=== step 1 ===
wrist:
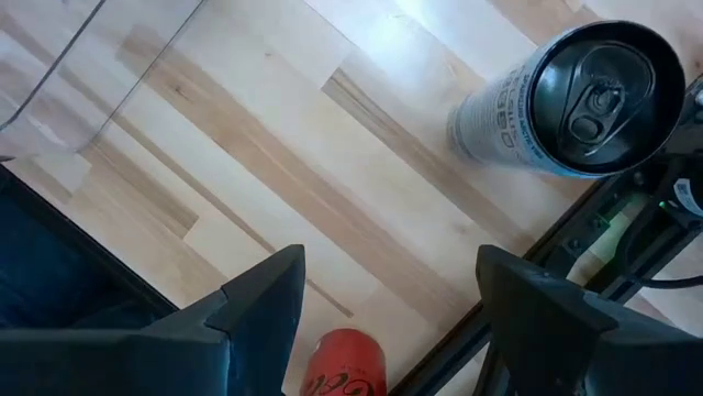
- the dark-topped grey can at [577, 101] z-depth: 12.8cm
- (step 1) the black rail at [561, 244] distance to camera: 26.3cm
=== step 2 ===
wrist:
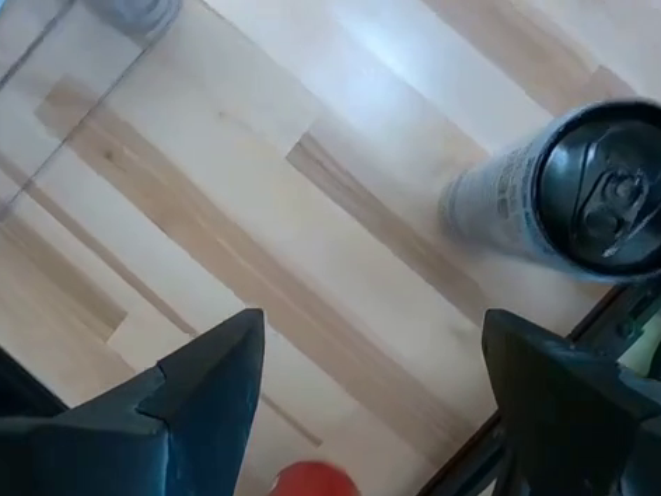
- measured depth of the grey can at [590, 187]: 13.8cm
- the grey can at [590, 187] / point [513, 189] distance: 2.2cm
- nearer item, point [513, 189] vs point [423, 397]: Point [513, 189]
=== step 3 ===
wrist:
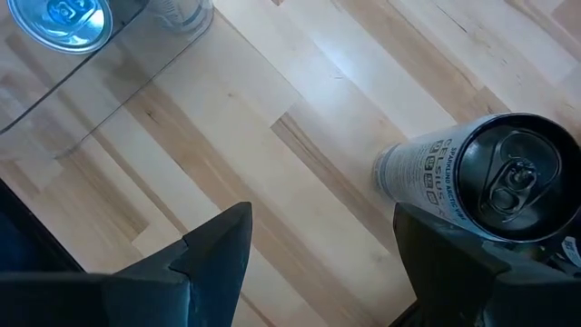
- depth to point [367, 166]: 27.9cm
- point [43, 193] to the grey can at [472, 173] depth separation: 16.7cm
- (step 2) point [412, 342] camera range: 29.9cm
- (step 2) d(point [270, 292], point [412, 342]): 9.9cm
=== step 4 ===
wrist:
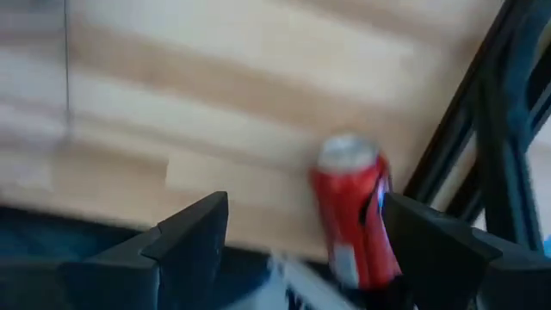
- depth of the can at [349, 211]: 22.1cm
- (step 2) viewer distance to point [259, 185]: 29.9cm
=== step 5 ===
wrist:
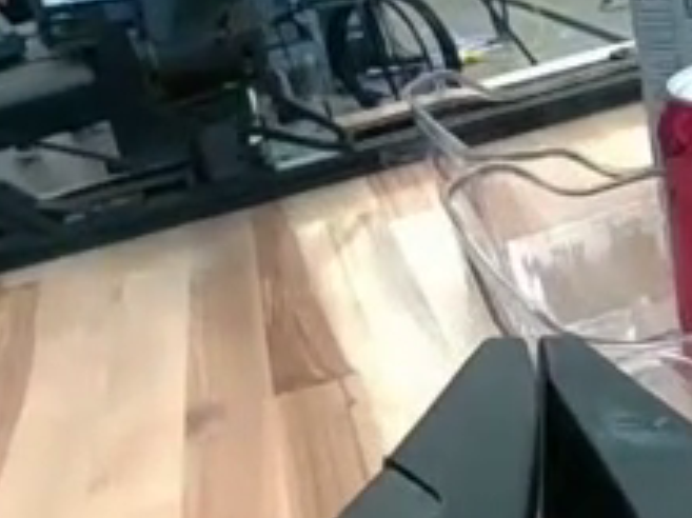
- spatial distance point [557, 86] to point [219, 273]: 33.6cm
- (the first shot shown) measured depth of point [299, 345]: 31.7cm
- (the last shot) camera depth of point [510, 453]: 7.8cm
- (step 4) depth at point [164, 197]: 26.7cm
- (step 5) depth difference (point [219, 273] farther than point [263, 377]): 14.1cm
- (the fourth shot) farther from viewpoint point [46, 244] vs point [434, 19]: Point [46, 244]
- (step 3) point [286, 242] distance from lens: 28.2cm
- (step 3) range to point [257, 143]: 28.5cm
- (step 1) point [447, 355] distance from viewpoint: 29.5cm
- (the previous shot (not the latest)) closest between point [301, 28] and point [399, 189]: Point [301, 28]
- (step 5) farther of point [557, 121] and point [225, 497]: Point [557, 121]
